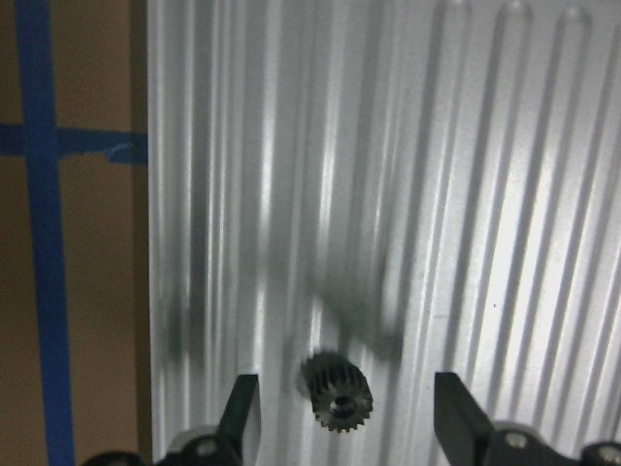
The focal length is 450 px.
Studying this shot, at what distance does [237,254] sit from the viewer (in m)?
0.154

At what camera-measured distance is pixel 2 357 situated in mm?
157

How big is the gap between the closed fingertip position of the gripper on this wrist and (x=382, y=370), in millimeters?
18

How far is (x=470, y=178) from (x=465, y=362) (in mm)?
70

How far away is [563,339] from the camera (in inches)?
6.81

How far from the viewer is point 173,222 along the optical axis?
147 millimetres

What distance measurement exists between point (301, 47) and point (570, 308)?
0.446ft

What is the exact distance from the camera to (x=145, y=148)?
14.5cm

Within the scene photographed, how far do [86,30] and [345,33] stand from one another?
0.258 feet

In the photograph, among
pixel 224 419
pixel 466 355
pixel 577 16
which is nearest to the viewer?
pixel 224 419

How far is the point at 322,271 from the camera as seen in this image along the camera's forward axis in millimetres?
158

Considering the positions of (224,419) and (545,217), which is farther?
(545,217)

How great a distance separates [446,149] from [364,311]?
0.208 feet

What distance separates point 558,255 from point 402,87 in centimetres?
8.4

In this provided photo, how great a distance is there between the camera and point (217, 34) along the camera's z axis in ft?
0.451

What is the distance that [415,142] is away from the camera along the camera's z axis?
0.151m

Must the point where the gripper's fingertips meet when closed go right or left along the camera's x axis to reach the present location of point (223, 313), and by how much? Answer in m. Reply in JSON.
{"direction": "left", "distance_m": 0.043}

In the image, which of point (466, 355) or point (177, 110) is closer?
point (177, 110)

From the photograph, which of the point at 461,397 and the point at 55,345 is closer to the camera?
the point at 461,397

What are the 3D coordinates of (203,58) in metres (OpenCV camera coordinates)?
(-0.033, -0.053, 0.138)

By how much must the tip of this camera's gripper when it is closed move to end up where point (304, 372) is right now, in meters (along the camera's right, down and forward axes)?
(-0.015, -0.006, 0.006)

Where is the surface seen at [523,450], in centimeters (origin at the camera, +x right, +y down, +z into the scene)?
(4.9, 5.0, 10.4)

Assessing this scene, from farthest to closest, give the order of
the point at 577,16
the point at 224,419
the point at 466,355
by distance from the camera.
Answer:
the point at 466,355
the point at 577,16
the point at 224,419

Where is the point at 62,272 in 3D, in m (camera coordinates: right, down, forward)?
(-0.084, 0.013, 0.152)

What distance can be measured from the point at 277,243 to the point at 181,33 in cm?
7.1

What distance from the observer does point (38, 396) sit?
0.161m

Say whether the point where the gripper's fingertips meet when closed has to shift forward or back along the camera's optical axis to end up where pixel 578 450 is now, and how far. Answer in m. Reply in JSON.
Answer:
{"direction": "forward", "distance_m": 0.025}
